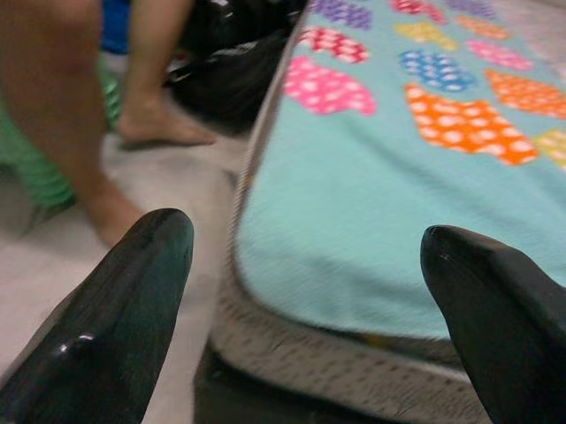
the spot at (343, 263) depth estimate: 25.3 cm
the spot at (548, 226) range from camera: 32.7 cm
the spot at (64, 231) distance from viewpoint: 75.7 cm
